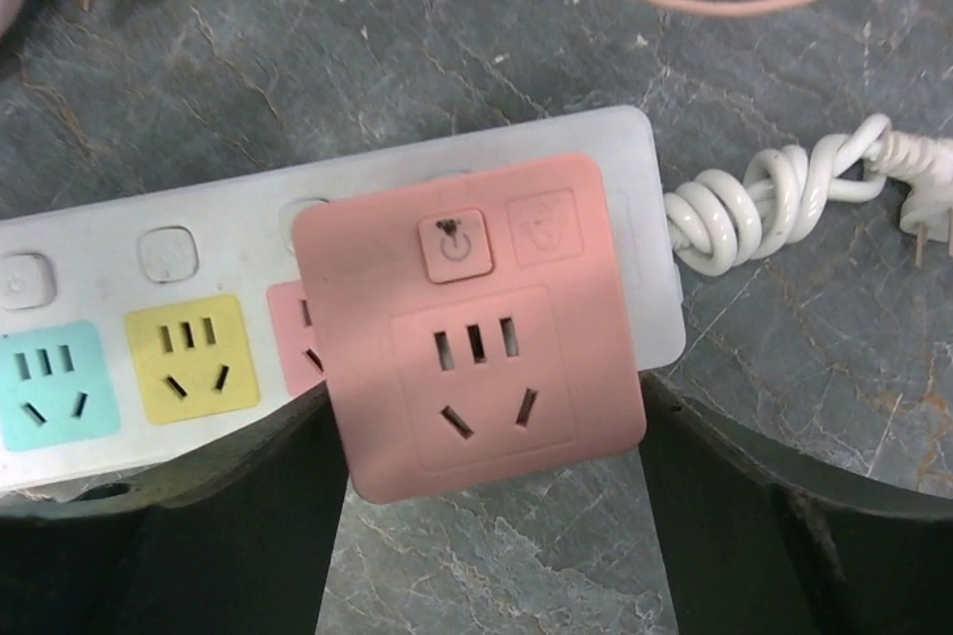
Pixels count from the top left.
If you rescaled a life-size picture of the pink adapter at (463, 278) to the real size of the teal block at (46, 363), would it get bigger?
no
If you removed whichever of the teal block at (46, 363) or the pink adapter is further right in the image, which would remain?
the teal block
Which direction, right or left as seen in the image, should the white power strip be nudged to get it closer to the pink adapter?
right
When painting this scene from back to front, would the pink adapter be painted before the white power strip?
no
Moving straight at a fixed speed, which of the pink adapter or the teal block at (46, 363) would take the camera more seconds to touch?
the teal block
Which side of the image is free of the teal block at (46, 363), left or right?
right
